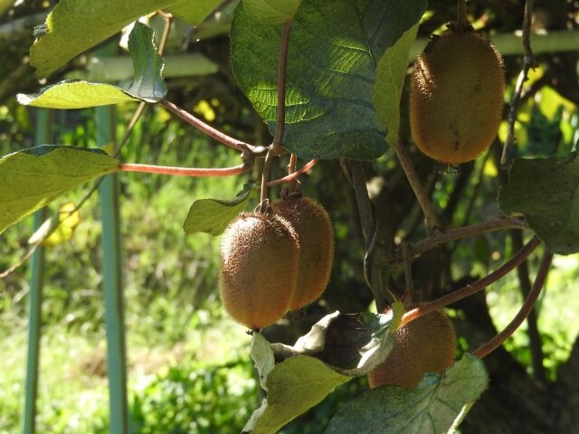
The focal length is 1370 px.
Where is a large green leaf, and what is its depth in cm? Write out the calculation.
Pixel: (108, 92)
Opposite edges: (21, 103), (162, 61)
Size in pixels = sqrt((162 - 21)^2 + (103 - 61)^2) = 147 px
Actual size ≈ 7.8 cm
Distance = focal length * actual size / size in pixels = 1370 * 7.8 / 147 = 72.7 cm
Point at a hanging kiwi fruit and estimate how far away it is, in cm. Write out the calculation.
Pixel: (457, 96)
Opposite edges: (448, 163), (464, 27)
Size in pixels = sqrt((464 - 448)^2 + (163 - 27)^2) = 137 px
Actual size ≈ 6.7 cm
Distance = focal length * actual size / size in pixels = 1370 * 6.7 / 137 = 67.0 cm
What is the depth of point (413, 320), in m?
0.67
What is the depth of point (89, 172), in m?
0.71
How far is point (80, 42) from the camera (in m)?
0.70
